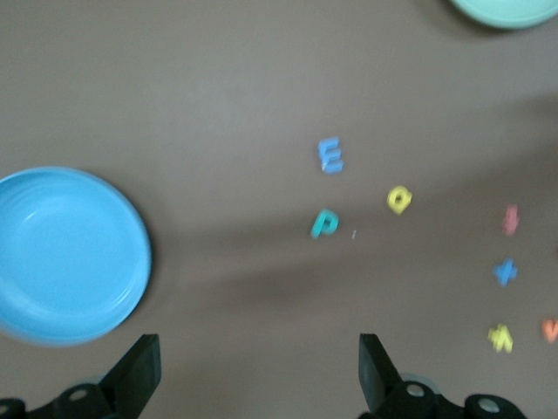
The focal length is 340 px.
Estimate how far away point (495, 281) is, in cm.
44.9
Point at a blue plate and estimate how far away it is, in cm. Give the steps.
Location: (76, 252)
Opposite edges: (75, 170), (75, 343)
Size in pixels = 343 - 170 = 173 px
Physical size ≈ 19.9 cm
Depth = focal length · physical size / size in pixels = 340 · 19.9 / 173 = 39.1 cm
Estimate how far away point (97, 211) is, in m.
0.383
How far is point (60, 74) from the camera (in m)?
0.364
